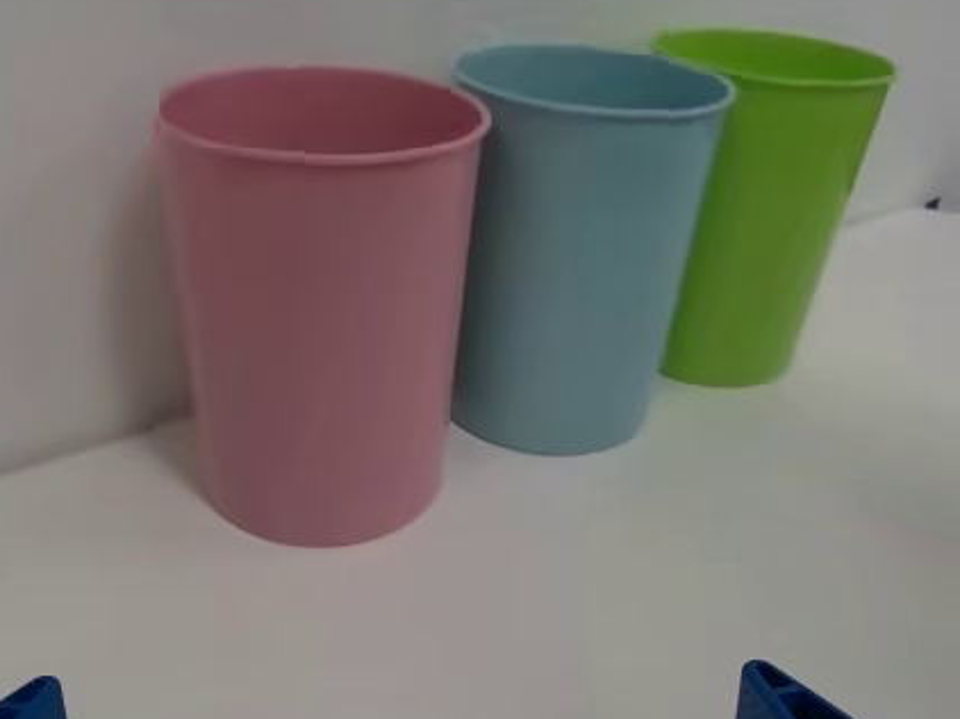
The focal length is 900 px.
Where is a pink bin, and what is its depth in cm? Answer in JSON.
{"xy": [321, 265], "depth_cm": 40.3}
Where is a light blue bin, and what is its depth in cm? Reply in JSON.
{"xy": [585, 208], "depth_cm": 48.9}
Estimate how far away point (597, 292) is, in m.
0.521
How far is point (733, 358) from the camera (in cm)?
65.5
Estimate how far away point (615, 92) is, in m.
0.585
